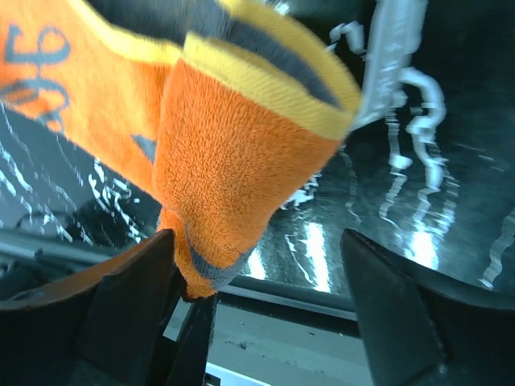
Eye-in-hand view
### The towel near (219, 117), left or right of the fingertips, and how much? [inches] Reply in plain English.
I need to move sideways to line up with the towel near (219, 117), and the move is 0.5 inches left.

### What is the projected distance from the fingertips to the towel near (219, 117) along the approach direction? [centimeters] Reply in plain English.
Along the gripper's pointing direction, the towel near (219, 117) lies ahead of the fingertips by 1.0 centimeters.

